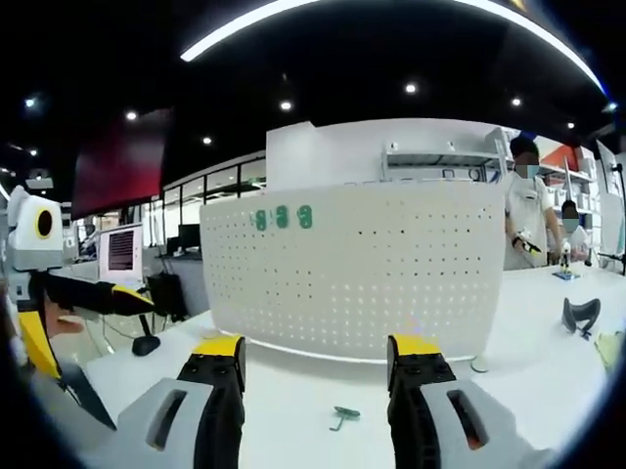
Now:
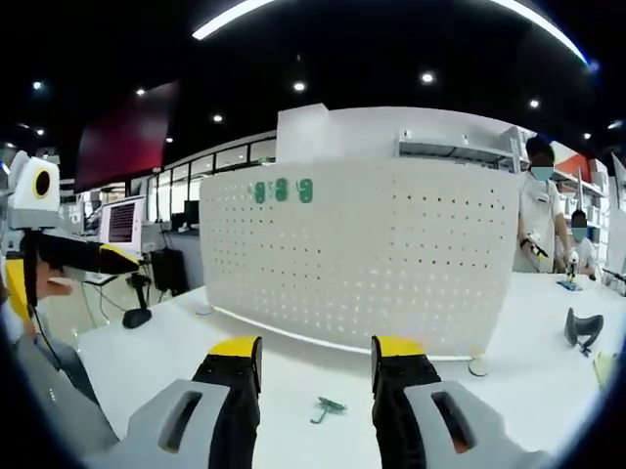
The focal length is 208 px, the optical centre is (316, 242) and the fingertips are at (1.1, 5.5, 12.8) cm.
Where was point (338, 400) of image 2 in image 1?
[352, 407]
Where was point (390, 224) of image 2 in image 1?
[386, 242]
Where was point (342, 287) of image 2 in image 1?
[345, 304]
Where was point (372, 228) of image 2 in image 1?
[369, 247]
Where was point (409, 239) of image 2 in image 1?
[404, 255]
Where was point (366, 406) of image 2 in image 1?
[380, 407]
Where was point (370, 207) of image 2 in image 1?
[366, 229]
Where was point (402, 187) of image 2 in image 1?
[395, 207]
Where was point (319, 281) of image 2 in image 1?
[322, 300]
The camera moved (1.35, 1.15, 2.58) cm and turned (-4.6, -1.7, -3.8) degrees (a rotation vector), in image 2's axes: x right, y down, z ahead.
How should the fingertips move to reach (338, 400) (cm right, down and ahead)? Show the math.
Same point in image 1: (352, 407)
Lens distortion: too large to triangulate
Depth by eye ≈ 25.1 cm
Right of the camera ≈ 3.4 cm
Down from the camera ≈ 24.6 cm
Offset = (right, down, depth) - fingertips = (3.4, 24.6, 25.1) - (1.1, 5.5, 12.8) = (2.3, 19.1, 12.3) cm
Is that point where the fingertips would close? no
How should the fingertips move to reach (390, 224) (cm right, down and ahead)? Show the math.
Same point in image 1: (386, 242)
Lens distortion: small
Corrected for the turn = (386, 242) rotated by (4.6, 1.7, 3.8) degrees = (394, 230)
Parallax in y = 230 - 224 = 6 px, too small to triangulate
Depth by eye ≈ 32.4 cm
Right of the camera ≈ 12.2 cm
Down from the camera ≈ -2.9 cm
Offset = (right, down, depth) - fingertips = (12.2, -2.9, 32.4) - (1.1, 5.5, 12.8) = (11.1, -8.4, 19.6) cm
Is that point where the fingertips would close? no
